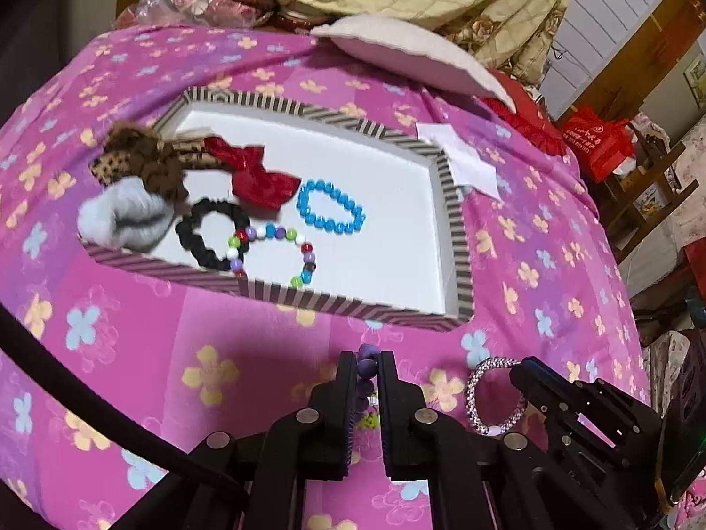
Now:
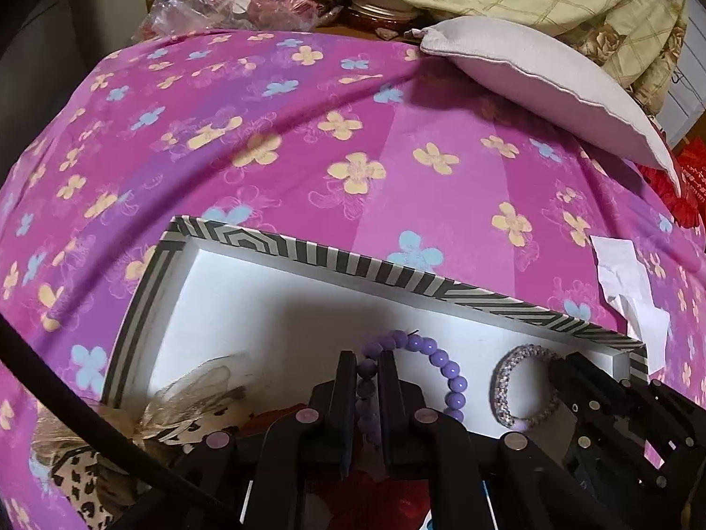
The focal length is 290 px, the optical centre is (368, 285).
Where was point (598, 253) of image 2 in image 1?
[419, 130]
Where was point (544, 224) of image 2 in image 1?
[377, 114]
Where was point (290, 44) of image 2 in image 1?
[236, 36]
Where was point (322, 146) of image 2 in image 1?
[253, 81]
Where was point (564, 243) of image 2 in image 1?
[391, 122]
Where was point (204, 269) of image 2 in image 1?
[193, 117]
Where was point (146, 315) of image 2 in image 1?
[168, 121]
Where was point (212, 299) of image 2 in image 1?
[197, 125]
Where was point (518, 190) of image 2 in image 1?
[362, 100]
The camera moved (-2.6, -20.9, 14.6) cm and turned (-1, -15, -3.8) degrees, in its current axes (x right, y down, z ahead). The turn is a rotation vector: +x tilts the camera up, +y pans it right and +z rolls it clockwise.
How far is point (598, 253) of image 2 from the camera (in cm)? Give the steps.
Match in image 1: (419, 130)
Lens distortion: too large to triangulate
Depth by eye ~ 21.2 cm
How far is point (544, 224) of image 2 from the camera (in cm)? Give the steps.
Match in image 1: (377, 114)
Lens distortion: too large to triangulate
Depth by eye ~ 21.9 cm
